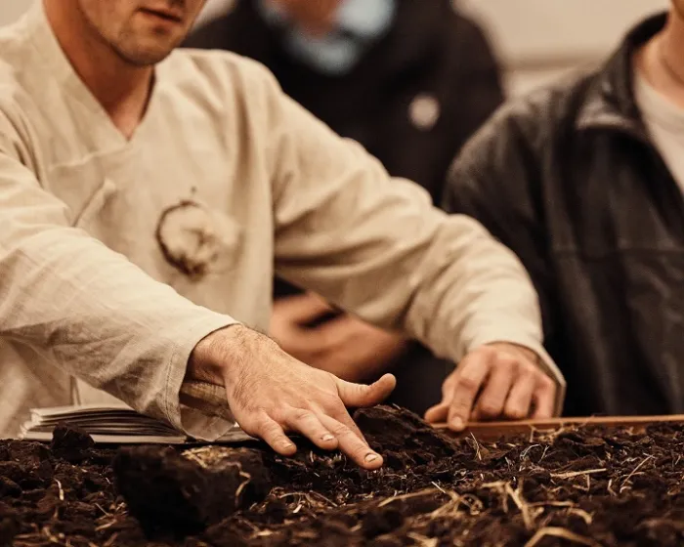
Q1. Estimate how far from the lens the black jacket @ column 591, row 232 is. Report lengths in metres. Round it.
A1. About 1.9 meters.

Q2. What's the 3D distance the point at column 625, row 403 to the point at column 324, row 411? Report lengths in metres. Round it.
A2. About 0.7 meters.

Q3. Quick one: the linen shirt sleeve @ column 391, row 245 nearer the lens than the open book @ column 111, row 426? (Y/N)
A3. N.

